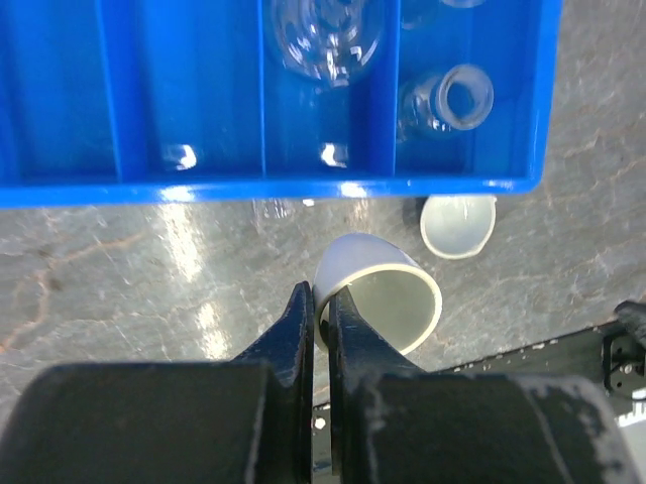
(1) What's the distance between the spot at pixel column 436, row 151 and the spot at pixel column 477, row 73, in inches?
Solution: ~3.6 in
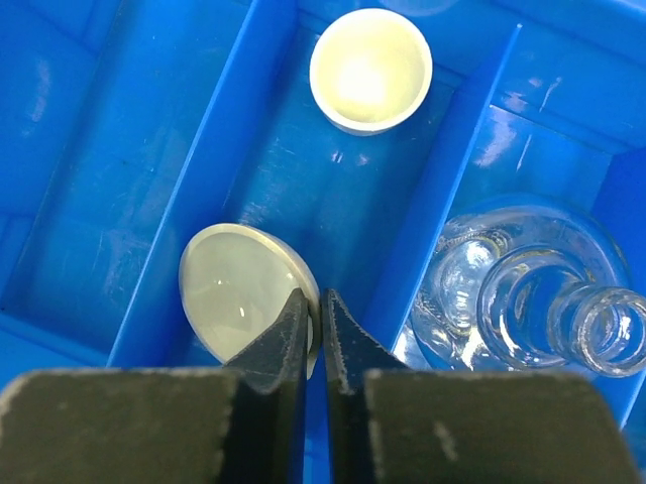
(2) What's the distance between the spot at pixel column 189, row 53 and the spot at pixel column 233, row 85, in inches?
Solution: ~2.7 in
